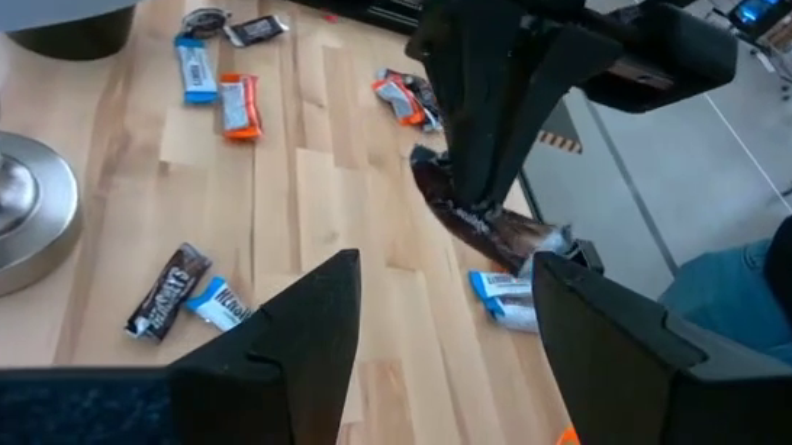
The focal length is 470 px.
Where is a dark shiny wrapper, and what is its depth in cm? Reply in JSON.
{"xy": [151, 321], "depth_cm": 34.0}
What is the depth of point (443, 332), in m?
0.463
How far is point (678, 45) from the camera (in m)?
0.188
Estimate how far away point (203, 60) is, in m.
0.513
